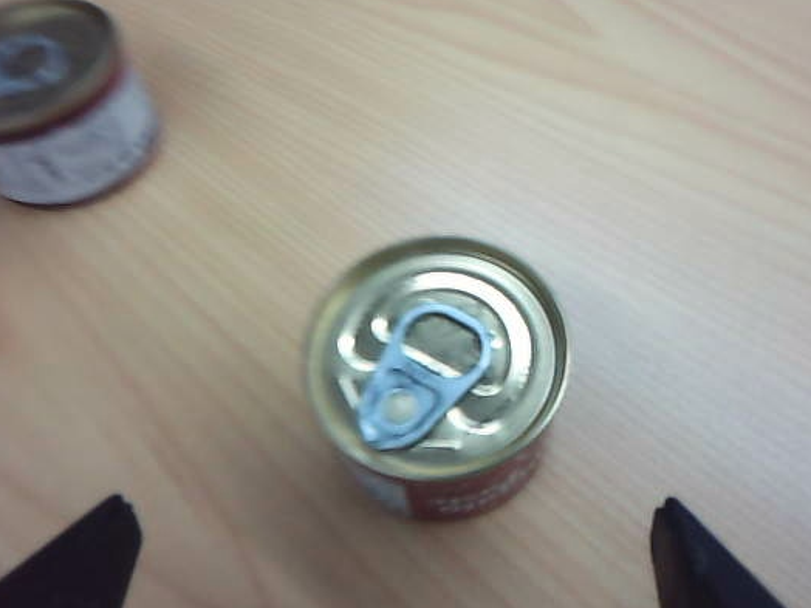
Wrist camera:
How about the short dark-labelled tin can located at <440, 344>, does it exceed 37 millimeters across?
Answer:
yes
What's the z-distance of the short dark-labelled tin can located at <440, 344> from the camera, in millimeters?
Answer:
The camera is 150 millimeters from the short dark-labelled tin can located at <440, 344>.
